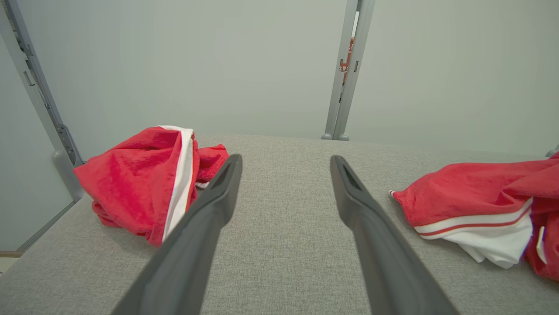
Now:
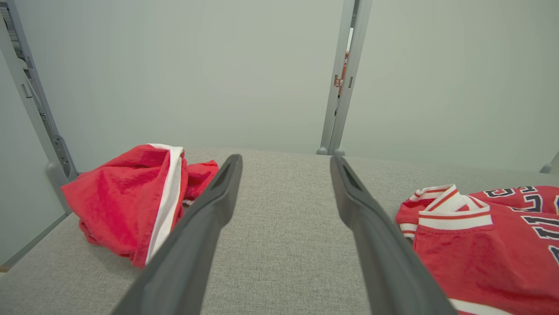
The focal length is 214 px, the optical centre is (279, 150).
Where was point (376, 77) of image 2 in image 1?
[382, 61]
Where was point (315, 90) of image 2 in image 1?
[319, 75]
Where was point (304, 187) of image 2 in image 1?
[313, 170]
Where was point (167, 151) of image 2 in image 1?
[179, 132]
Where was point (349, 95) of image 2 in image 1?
[354, 81]
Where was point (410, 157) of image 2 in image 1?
[415, 143]
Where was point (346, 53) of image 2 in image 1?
[352, 39]
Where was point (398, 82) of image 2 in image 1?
[405, 66]
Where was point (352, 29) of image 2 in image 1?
[357, 14]
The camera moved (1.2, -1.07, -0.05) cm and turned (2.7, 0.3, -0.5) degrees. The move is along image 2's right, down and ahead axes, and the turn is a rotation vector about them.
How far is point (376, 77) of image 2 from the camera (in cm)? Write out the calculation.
In image 1: (382, 61)
Lens distortion: small
Without the rotation = (382, 61) rotated by (-2.7, -0.3, 0.5) degrees = (379, 74)
Disparity in x = 379 - 376 = 3 px, too small to triangulate
Depth ≈ 68.2 cm
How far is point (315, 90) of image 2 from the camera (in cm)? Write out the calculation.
In image 1: (319, 75)
Lens distortion: small
Without the rotation = (319, 75) rotated by (-2.7, -0.3, 0.5) degrees = (318, 87)
Disparity in x = 318 - 315 = 3 px, too small to triangulate
Depth ≈ 70.1 cm
